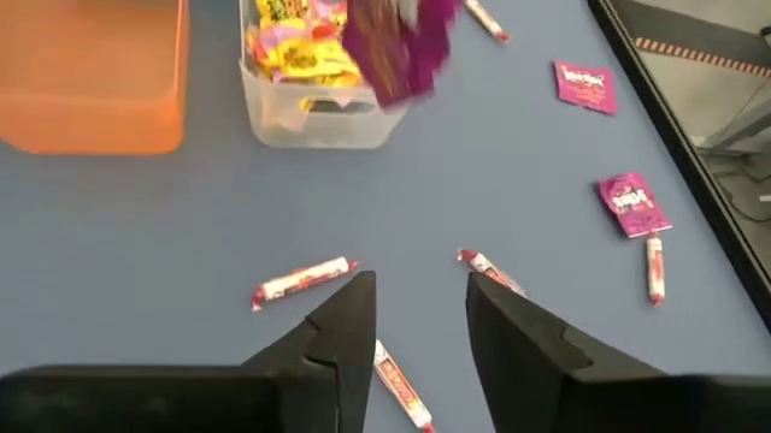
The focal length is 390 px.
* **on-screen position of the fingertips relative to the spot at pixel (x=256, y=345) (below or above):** Above.
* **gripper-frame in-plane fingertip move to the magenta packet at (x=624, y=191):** Right by 24.8 cm, down by 6.6 cm.
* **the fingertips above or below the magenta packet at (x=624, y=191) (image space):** Below.
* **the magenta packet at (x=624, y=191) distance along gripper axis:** 31.2 cm.
